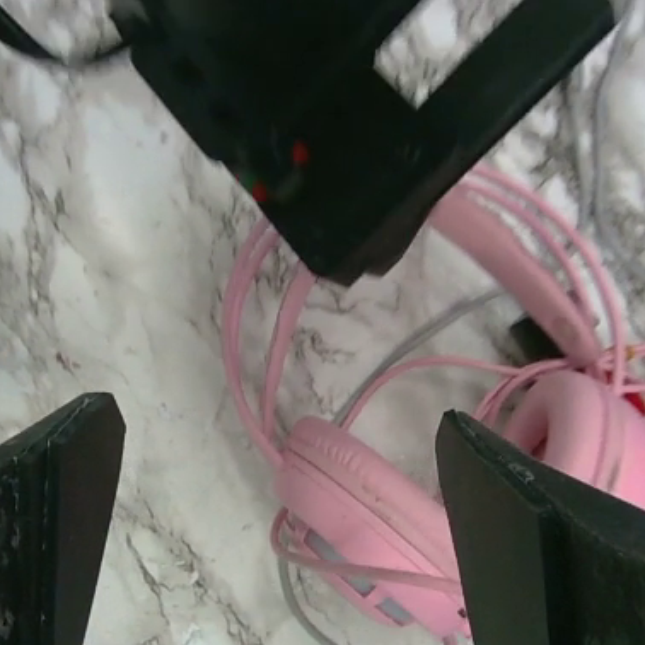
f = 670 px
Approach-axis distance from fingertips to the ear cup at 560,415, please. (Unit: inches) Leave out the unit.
3.1
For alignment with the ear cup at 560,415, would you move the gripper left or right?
right
